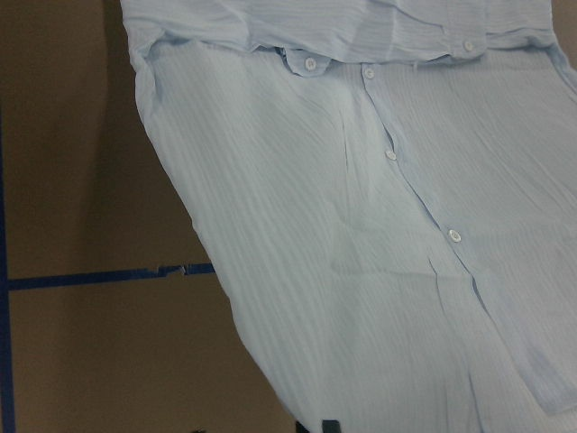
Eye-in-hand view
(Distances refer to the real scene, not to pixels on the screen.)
the spot at pixel (5,186) to the spot at pixel (4,61) dist - 10.4 centimetres
camera range to the spot at pixel (4,61) - 34.6 centimetres
which nearer the spot at pixel (30,73) or the spot at pixel (455,68) - the spot at pixel (30,73)
